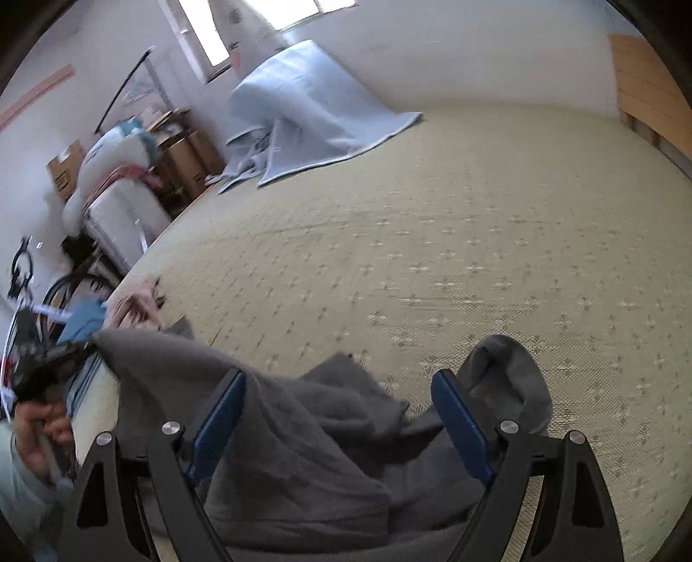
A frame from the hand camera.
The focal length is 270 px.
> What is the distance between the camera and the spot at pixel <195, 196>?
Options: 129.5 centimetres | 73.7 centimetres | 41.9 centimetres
129.5 centimetres
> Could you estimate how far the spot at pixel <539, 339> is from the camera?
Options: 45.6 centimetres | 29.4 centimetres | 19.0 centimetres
19.0 centimetres
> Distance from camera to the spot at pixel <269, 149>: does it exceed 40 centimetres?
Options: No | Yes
Yes
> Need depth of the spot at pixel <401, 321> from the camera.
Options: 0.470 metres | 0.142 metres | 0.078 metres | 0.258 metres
0.258 metres
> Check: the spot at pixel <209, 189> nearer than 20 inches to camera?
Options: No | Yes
No
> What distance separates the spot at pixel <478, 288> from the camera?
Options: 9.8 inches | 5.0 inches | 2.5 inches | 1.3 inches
9.8 inches
